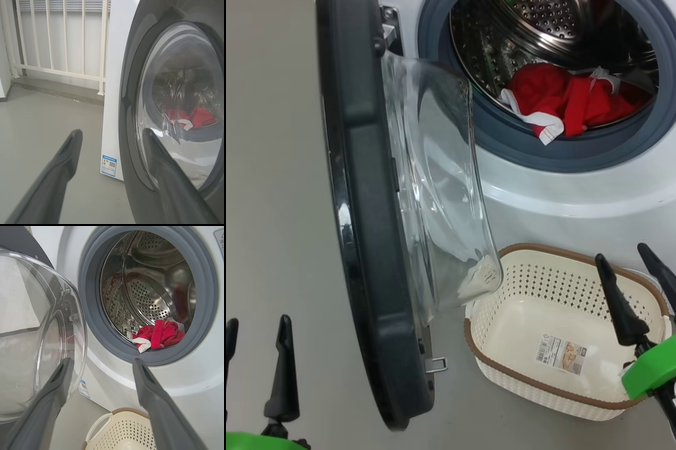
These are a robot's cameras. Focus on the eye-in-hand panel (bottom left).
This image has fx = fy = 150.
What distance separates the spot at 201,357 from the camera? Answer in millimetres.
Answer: 306 millimeters.
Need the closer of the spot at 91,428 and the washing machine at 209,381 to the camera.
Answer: The washing machine at 209,381.
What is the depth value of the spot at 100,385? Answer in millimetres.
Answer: 541 millimeters.
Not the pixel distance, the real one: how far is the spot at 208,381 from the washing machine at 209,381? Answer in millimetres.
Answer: 3 millimeters.
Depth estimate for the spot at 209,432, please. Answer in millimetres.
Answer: 348 millimeters.
